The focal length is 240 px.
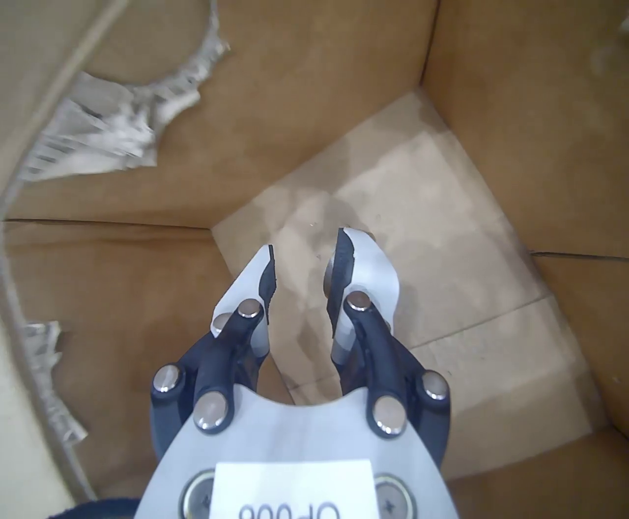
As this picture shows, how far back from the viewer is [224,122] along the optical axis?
0.385ft

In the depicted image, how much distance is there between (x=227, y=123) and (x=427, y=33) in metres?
0.122

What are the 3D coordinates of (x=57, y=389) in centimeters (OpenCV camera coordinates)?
(-10.4, 5.9, 8.8)

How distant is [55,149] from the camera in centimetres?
8.1

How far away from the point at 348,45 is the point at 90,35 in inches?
4.02

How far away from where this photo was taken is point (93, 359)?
105mm

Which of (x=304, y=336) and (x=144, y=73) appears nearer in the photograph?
(x=144, y=73)

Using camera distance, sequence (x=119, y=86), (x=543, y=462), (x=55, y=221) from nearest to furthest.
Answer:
(x=119, y=86) < (x=55, y=221) < (x=543, y=462)

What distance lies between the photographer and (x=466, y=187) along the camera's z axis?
165mm

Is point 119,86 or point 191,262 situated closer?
point 119,86

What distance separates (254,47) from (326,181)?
0.381ft

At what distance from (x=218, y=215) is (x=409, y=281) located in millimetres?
171

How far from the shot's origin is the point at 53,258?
0.354ft

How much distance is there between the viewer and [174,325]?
0.151m

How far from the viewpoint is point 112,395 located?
0.343 feet

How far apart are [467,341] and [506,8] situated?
0.188m

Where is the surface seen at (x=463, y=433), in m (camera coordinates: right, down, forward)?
(0.120, 0.143, 0.170)

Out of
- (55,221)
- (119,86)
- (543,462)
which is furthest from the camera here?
(543,462)

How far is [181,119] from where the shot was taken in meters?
0.103

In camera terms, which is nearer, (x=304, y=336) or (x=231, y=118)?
(x=231, y=118)

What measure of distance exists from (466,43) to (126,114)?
0.155 m

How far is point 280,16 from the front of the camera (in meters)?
0.082

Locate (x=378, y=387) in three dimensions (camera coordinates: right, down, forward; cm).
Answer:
(1.9, 3.7, 6.2)
